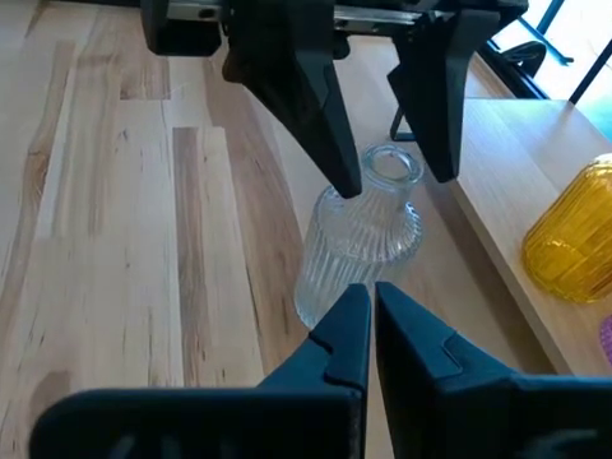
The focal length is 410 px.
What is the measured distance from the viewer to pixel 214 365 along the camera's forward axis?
24.2 cm

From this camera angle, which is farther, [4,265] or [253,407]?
[4,265]

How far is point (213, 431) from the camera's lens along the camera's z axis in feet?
0.12

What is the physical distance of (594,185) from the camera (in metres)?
0.22

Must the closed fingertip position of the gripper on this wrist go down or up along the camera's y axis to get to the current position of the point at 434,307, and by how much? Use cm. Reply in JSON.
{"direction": "down", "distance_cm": 3.7}

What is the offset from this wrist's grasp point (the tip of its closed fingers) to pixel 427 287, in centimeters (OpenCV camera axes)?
(7.2, 2.4, 19.0)

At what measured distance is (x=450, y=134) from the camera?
18.8 cm

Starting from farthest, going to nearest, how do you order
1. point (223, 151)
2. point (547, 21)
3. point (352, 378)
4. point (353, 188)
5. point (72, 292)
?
point (547, 21) > point (223, 151) > point (72, 292) > point (353, 188) > point (352, 378)

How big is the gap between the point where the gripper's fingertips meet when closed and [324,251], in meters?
0.10

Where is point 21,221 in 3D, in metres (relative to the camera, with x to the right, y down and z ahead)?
(-0.188, -0.005, 0.284)

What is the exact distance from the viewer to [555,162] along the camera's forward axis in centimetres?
34.8

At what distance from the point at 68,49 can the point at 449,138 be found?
397 millimetres

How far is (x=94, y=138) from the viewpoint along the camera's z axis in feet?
1.13

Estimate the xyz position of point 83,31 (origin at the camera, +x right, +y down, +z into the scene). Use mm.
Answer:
(-228, -204, 439)

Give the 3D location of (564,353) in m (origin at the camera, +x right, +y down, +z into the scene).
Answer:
(0.150, 0.072, 0.229)

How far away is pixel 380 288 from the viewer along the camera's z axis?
99mm

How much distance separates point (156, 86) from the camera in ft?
1.31

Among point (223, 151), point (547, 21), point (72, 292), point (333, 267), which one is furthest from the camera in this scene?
point (547, 21)

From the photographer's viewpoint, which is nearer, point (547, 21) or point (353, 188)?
point (353, 188)

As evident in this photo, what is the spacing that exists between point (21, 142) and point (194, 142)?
0.13 metres

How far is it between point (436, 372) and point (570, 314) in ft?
0.78

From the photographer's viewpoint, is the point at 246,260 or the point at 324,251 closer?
the point at 324,251

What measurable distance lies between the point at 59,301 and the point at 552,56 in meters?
3.24

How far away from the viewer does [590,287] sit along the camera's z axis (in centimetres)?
23.9

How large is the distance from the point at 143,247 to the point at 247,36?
0.574ft

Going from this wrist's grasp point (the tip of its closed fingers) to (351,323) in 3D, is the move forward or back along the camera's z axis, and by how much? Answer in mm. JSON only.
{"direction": "back", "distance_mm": 29}

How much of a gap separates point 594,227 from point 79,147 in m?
0.36
